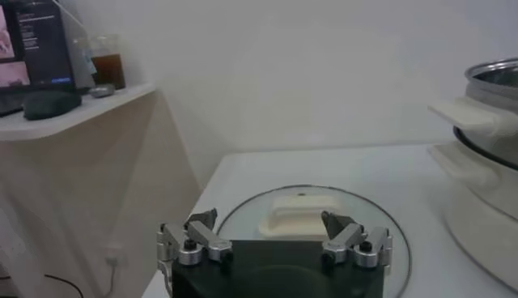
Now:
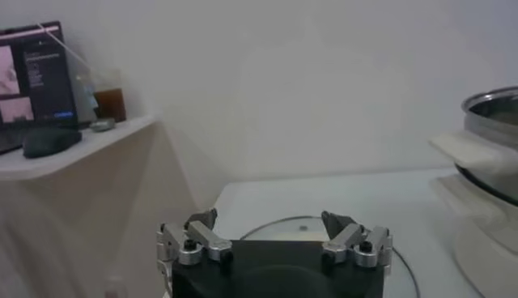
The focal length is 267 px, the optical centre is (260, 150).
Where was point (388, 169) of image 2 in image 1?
[385, 143]
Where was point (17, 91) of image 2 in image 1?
[12, 55]
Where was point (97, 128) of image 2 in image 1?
[96, 94]
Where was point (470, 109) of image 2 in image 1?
[474, 77]
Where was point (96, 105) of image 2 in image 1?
[95, 71]
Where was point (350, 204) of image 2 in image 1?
[347, 175]
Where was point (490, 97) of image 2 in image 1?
[494, 67]
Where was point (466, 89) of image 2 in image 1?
[469, 64]
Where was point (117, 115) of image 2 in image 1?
[116, 82]
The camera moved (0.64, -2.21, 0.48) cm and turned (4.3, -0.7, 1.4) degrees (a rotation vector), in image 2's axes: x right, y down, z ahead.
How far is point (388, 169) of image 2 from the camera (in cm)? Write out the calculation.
Same point in image 1: (385, 143)
Lens distortion: small
Corrected for the turn = (385, 143) rotated by (-4.3, 0.7, -1.4) degrees = (389, 160)
Parallax in y = 160 - 169 = -9 px, too small to triangulate
Depth ~ 65.3 cm
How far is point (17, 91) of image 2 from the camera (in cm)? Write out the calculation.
Same point in image 1: (12, 55)
Lens distortion: small
Corrected for the turn = (12, 55) rotated by (-4.3, 0.7, -1.4) degrees = (22, 84)
Parallax in y = 84 - 91 = -7 px, too small to triangulate
Depth ~ 69.0 cm
